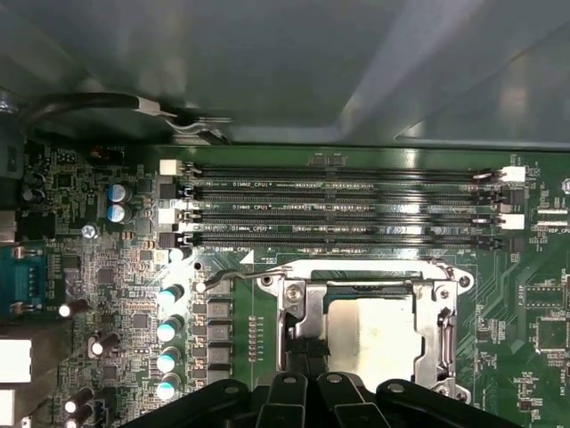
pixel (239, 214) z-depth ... 17 centimeters
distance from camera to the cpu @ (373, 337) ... 16 centimeters
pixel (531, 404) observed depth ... 17 centimeters
